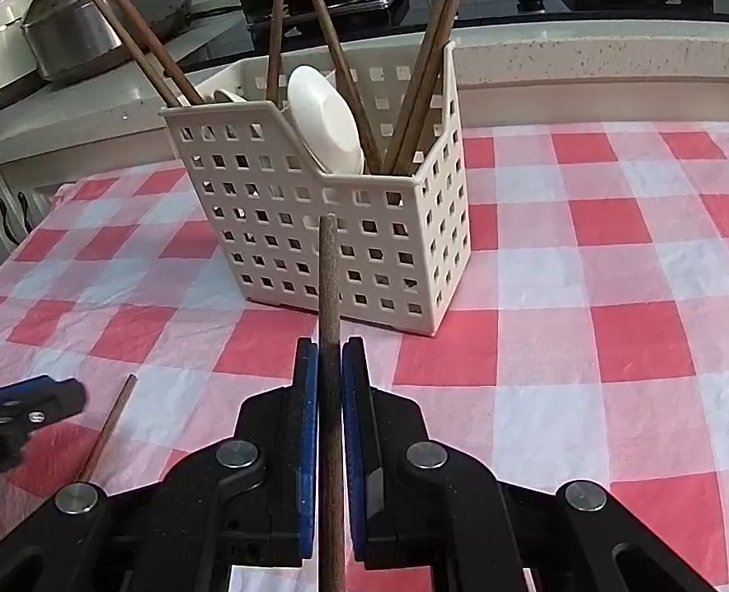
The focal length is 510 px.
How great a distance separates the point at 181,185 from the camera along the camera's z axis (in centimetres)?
52.1

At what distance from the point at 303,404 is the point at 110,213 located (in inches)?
19.53

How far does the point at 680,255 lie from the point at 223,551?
333 mm

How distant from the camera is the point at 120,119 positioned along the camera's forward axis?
529 mm

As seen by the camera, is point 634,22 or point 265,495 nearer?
point 265,495

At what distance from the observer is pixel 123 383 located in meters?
0.308

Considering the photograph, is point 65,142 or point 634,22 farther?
point 65,142

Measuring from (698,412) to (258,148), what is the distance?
0.865 feet

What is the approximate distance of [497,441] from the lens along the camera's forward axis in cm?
23.5

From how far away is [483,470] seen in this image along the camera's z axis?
80mm

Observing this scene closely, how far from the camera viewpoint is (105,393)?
0.304 m

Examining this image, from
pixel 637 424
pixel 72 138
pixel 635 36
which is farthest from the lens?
pixel 72 138

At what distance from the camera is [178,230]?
0.446 m

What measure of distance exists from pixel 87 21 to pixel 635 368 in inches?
34.63

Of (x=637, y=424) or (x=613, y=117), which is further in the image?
(x=613, y=117)

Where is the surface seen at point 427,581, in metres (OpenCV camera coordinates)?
(0.028, 0.122, 0.191)

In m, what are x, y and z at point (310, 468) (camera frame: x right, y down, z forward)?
(-0.009, 0.030, 0.085)

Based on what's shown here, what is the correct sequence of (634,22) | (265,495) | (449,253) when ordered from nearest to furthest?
(265,495)
(449,253)
(634,22)

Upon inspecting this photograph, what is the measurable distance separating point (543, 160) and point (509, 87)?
0.276 feet

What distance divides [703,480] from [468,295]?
0.180 meters

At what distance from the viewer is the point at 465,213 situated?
307 millimetres

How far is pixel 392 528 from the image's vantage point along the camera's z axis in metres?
0.073

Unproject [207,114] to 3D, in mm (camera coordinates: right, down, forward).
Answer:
(-81, -94, 243)
